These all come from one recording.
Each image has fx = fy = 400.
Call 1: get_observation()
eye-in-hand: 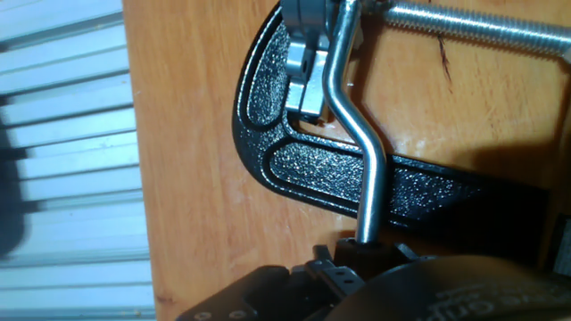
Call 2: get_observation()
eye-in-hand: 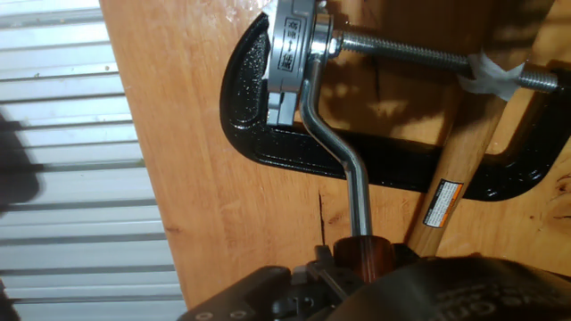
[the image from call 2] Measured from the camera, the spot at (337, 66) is 34 cm away.
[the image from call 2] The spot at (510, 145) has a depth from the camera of 36 cm.
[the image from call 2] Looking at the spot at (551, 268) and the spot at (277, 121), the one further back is the spot at (551, 268).
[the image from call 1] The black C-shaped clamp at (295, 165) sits 26 cm from the camera.
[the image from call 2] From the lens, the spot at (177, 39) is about 34 cm away.
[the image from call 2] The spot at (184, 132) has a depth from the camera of 38 cm.
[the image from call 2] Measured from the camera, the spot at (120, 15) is 33 cm away.
